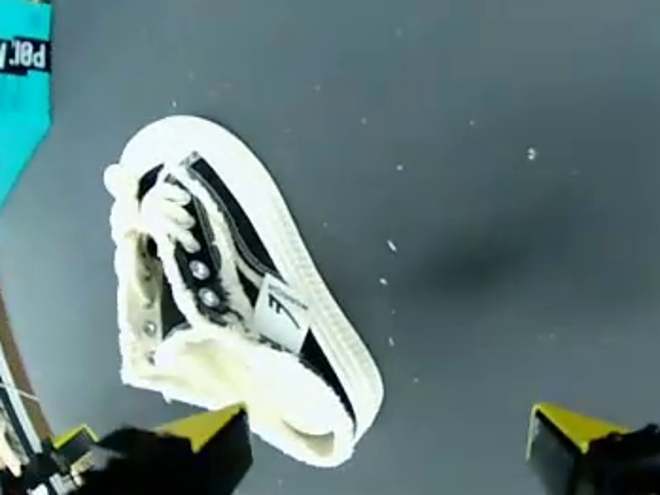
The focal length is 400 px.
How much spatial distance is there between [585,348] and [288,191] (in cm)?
21.1

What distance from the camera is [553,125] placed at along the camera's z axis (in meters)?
0.18

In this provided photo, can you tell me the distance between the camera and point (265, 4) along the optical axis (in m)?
0.25

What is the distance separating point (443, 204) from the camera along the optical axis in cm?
21.8

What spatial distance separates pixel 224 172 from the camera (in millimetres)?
241

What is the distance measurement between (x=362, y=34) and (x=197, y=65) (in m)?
0.14

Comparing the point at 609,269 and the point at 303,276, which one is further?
the point at 303,276

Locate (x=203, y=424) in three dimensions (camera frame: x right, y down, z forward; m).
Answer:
(-0.038, 0.050, 0.102)

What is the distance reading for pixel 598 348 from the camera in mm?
187

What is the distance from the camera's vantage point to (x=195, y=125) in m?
0.25

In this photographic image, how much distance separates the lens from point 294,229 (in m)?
0.26

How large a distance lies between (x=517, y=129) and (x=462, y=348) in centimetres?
13.3

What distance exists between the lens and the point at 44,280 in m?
0.46

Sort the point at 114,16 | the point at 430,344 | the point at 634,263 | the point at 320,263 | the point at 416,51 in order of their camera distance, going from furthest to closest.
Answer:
the point at 114,16
the point at 320,263
the point at 430,344
the point at 416,51
the point at 634,263

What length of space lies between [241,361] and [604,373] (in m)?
0.21

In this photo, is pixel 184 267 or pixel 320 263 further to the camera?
pixel 320 263

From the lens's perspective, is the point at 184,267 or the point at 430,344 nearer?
the point at 184,267

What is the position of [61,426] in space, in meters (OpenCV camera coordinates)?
(-0.501, 0.310, 0.545)

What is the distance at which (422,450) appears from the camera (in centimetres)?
24.6

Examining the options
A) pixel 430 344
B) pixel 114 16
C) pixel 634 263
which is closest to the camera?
pixel 634 263

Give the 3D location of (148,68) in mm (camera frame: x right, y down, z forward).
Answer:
(-170, -161, 309)

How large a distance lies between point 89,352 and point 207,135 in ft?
1.14

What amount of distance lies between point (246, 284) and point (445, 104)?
0.15 metres
